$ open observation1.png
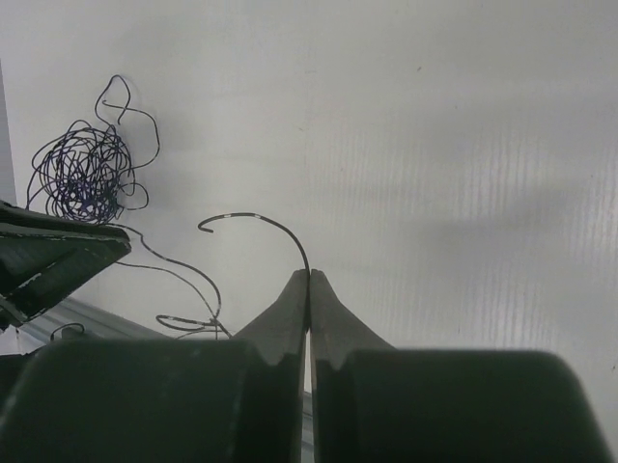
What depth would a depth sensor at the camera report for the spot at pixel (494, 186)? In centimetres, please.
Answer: 22.9
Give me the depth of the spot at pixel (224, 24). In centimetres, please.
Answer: 33.1
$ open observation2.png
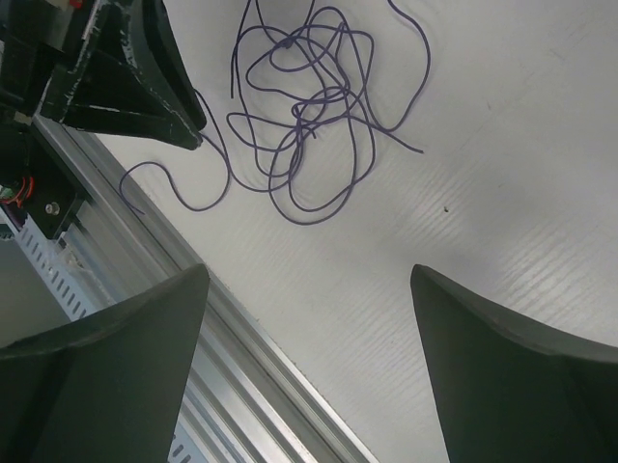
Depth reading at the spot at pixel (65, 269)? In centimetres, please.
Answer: 39.1
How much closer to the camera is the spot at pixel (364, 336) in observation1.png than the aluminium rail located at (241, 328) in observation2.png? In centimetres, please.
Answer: 22.8
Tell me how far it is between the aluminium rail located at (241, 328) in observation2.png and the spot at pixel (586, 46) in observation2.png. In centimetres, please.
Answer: 30.5
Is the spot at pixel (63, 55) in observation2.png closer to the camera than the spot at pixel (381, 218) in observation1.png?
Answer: Yes
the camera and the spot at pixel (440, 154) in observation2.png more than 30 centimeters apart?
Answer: No
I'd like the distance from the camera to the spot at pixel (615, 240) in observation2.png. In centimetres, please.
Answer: 21.6
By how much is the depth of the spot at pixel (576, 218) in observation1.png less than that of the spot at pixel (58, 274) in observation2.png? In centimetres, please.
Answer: 18.7
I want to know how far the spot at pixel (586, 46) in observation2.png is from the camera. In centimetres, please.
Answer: 21.8
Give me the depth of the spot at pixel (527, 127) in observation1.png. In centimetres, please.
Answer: 21.6
